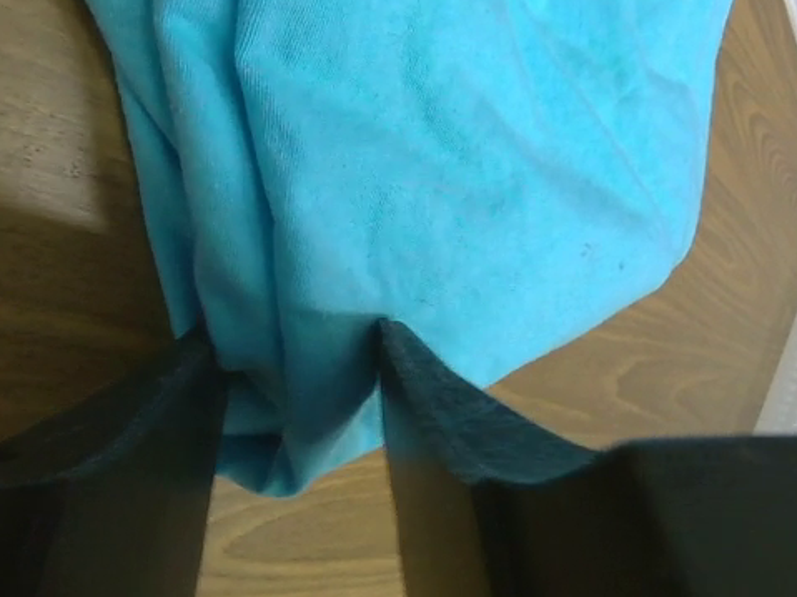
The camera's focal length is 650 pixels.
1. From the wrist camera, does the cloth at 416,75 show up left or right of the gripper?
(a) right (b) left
a
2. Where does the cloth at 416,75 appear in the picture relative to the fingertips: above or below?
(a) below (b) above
b
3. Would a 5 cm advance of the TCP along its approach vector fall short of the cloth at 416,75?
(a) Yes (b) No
b
